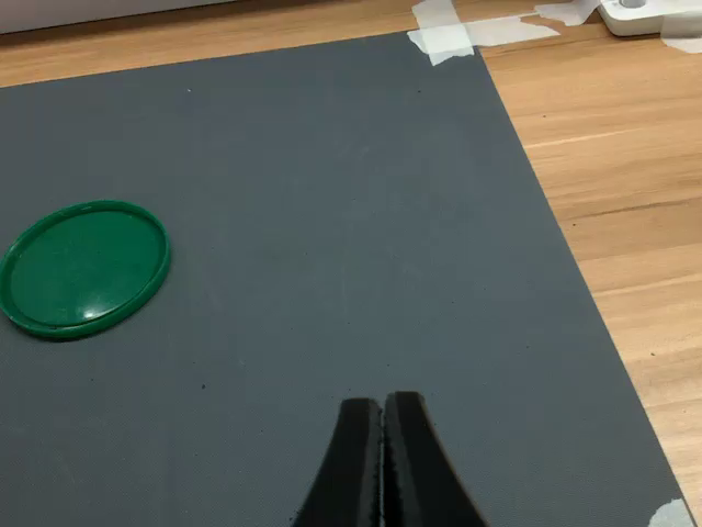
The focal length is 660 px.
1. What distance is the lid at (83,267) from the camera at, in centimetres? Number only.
34.7
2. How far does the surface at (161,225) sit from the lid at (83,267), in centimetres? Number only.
4.4
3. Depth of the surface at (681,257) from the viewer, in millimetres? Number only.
329
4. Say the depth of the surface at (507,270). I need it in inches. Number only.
13.0
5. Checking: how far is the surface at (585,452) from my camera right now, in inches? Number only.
10.6
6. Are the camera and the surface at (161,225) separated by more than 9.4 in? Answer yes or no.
yes
